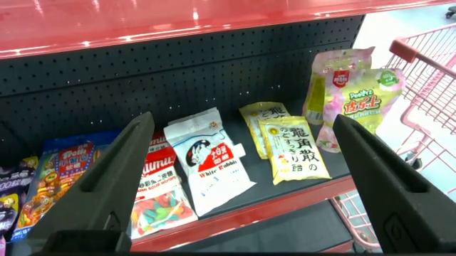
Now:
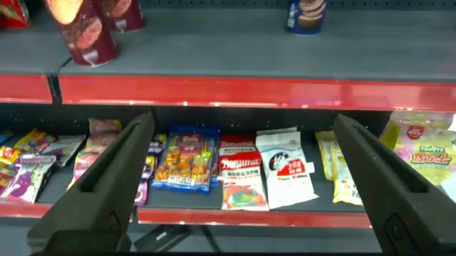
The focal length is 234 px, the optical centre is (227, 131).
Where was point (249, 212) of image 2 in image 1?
[169, 231]
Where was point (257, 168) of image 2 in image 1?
[170, 168]
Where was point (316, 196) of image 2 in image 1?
[253, 183]
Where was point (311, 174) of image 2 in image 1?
[241, 158]
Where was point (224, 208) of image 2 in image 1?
[134, 235]
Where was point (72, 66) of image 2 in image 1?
out of view
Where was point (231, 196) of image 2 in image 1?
[143, 216]
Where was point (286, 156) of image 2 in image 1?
[207, 144]
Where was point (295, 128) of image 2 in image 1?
[214, 108]
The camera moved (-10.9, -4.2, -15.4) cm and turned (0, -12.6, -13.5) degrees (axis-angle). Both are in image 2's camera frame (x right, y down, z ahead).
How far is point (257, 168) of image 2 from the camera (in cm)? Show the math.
Same point in image 1: (170, 168)
Lens distortion: small
With the camera's turn undone = (170, 168) rotated by (0, 12.6, 13.5) degrees = (215, 159)
Shift in x = 215 - 257 = -42 px
Pixels from centre = 215 - 227 = -12 px
Depth = (focal length * move right - pixels from centre * move ahead) / shift = (234 * (-10.9) - (-12) * (-15.4)) / (-42) = (-2550.6 - 184.8) / (-42) = -2735.4 / (-42) = 65.1 cm
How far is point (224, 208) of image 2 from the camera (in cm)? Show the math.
Same point in image 1: (134, 235)
Lens distortion: small
With the camera's turn undone = (134, 235) rotated by (0, 12.6, 13.5) degrees = (169, 211)
Shift in x = 169 - 224 = -55 px
Pixels from centre = 169 - 227 = -58 px
Depth = (focal length * move right - pixels from centre * move ahead) / shift = (234 * (-10.9) - (-58) * (-15.4)) / (-55) = (-2550.6 - 893.2) / (-55) = -3443.8 / (-55) = 62.6 cm
